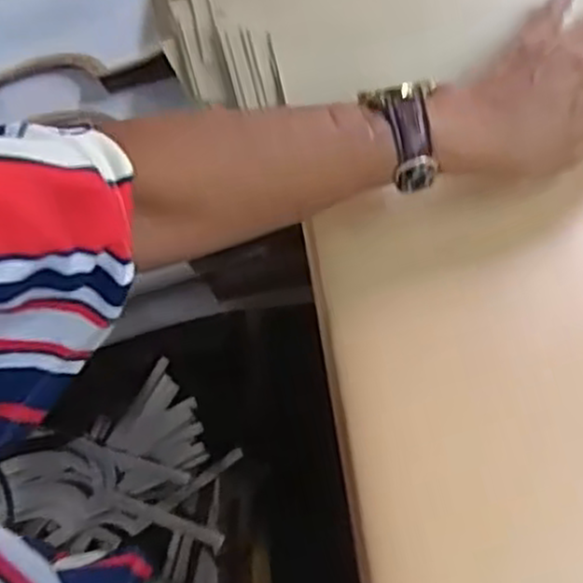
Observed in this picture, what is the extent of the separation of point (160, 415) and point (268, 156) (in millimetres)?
557

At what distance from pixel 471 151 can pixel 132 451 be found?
61.4cm

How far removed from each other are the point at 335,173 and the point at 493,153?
8.2cm

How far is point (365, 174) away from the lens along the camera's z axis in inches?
14.34

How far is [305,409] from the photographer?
0.808 m

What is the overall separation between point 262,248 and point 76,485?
36.5 cm

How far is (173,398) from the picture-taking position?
85.1 cm

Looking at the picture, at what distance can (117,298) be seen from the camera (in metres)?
0.346

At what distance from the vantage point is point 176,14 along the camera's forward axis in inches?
19.05

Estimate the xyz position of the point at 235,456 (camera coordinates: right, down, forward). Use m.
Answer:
(-0.057, 0.187, 0.827)

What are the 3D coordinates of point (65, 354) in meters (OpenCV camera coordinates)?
(-0.102, 0.032, 0.372)

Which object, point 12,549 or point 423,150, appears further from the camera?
point 423,150

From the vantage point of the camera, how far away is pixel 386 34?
432 millimetres

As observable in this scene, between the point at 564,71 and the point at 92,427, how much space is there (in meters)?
0.695

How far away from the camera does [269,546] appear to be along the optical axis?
31.68 inches

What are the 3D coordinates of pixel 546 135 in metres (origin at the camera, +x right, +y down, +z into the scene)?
(0.133, -0.080, 0.365)

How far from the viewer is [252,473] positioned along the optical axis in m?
0.822

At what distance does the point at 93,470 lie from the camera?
871 millimetres

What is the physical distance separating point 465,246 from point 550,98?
9.5 centimetres
